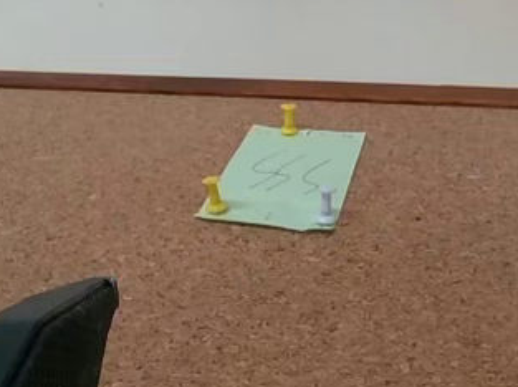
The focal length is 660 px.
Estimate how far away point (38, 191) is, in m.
0.25
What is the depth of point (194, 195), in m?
0.24
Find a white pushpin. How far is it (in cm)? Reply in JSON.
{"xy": [326, 217], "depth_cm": 22.3}
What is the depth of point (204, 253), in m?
0.21
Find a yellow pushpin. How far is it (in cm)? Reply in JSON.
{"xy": [217, 205], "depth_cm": 23.1}
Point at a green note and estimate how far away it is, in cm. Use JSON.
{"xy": [275, 176], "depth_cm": 24.9}
